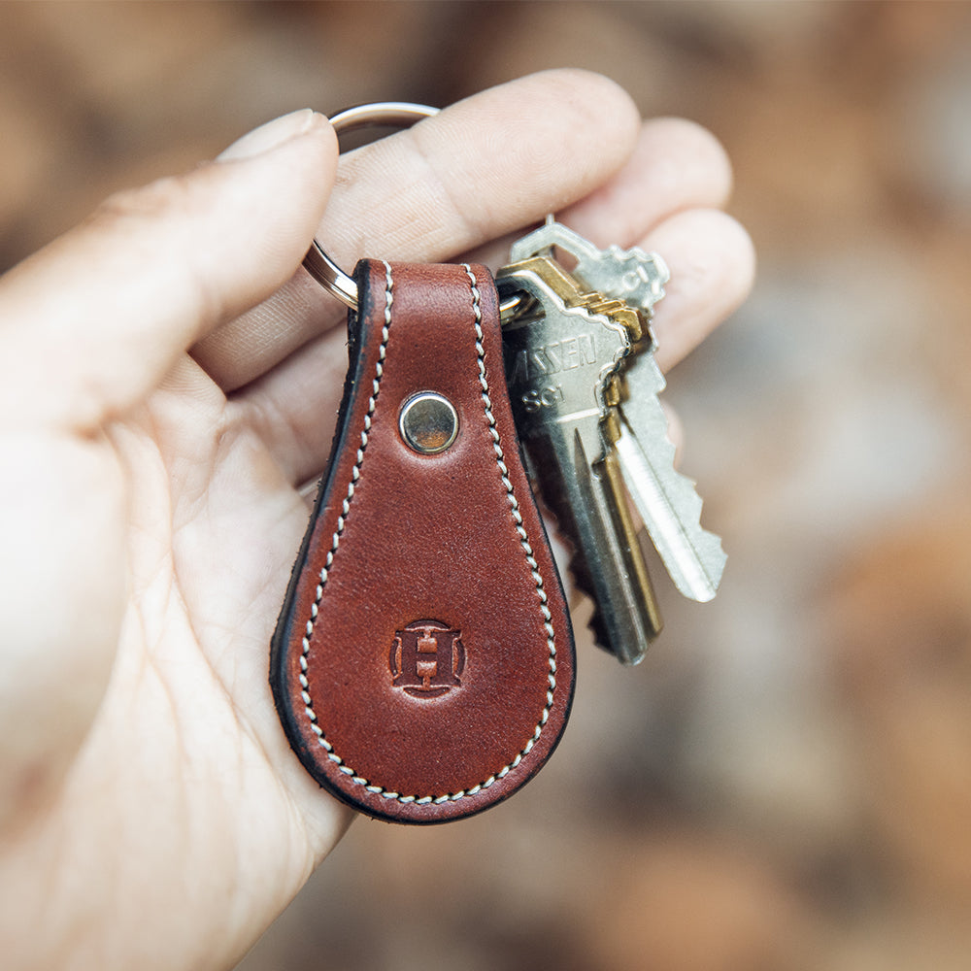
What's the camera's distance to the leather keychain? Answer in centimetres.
Roughly 18 centimeters.

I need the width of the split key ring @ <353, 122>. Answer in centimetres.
Roughly 3 centimeters.

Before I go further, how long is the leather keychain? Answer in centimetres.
Roughly 9 centimeters.

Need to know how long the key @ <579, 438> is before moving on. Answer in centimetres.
Roughly 6 centimeters.

